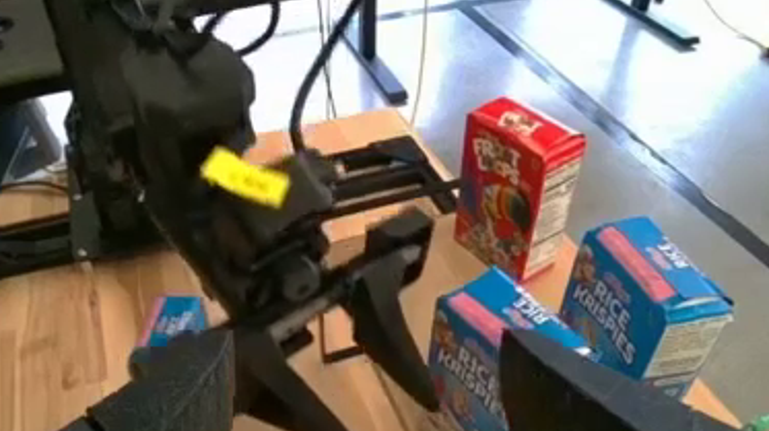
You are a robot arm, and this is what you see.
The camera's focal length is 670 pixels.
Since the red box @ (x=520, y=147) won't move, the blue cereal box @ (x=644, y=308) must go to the left in the image to meet it.
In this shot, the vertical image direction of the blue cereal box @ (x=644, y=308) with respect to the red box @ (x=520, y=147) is down.
